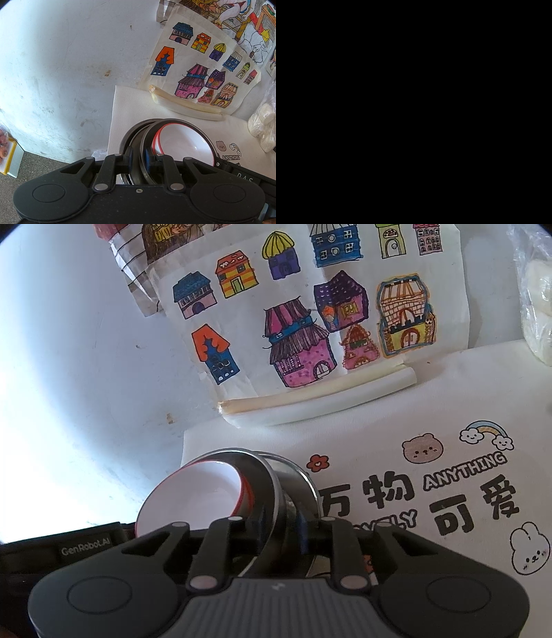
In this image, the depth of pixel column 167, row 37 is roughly 22.4 cm.
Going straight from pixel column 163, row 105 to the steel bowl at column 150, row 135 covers 15.0 cm.
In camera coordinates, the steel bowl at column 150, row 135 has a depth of 15.4 cm.
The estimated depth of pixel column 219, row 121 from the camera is 34.9 cm.
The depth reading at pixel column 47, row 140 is 49.8 cm.
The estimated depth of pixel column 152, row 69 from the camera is 28.4 cm.
